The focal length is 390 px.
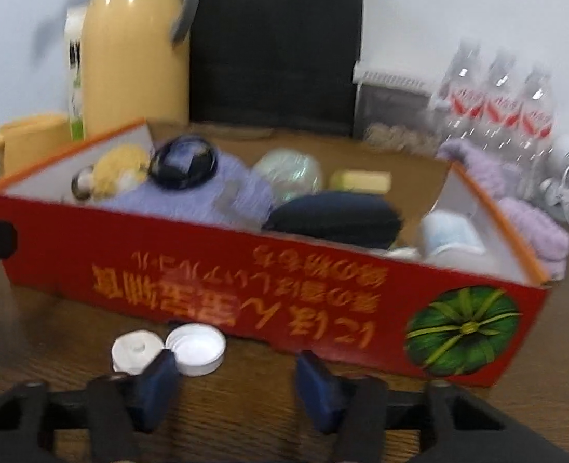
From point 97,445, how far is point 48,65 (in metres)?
0.887

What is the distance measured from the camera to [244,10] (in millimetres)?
477

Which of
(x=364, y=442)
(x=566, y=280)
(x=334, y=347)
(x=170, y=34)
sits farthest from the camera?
(x=170, y=34)

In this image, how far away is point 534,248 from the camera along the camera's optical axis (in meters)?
0.304

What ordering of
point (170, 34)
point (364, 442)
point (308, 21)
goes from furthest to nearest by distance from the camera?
1. point (308, 21)
2. point (170, 34)
3. point (364, 442)

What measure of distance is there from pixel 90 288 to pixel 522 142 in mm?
591

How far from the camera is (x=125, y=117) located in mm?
407

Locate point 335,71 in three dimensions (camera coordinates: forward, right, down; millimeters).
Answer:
(474, 71, -209)

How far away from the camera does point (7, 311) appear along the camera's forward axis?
19.4cm

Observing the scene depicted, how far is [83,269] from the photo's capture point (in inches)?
7.74

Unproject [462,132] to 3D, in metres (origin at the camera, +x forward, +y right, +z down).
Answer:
(0.522, 0.268, -0.151)

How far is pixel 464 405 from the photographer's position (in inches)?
3.04

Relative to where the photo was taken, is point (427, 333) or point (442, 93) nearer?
point (427, 333)

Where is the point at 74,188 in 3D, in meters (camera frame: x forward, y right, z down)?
(0.272, -0.164, -0.037)

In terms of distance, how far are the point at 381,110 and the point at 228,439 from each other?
43.3 cm

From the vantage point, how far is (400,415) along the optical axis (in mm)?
85

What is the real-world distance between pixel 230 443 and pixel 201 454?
0.014 m

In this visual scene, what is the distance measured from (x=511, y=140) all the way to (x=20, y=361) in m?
0.633

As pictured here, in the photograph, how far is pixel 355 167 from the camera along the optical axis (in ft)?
1.217

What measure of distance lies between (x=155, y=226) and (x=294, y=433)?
0.114 m

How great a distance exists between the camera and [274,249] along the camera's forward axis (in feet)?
0.550

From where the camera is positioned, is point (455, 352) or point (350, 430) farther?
point (455, 352)

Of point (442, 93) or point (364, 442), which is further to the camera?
point (442, 93)
